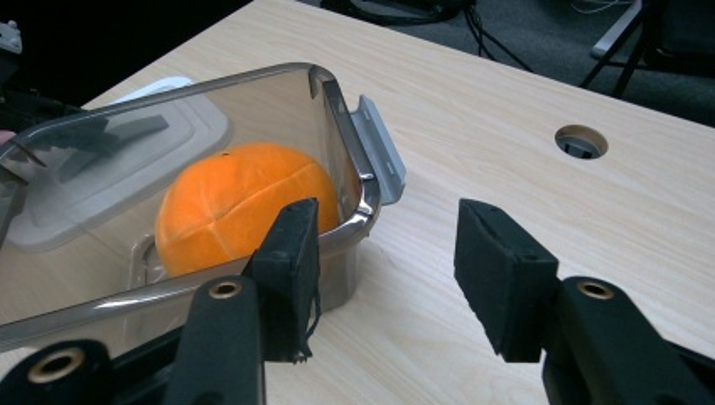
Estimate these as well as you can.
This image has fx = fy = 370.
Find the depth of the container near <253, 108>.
283 millimeters
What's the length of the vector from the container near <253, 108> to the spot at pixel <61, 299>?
202 millimeters
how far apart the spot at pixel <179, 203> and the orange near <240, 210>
34 millimeters
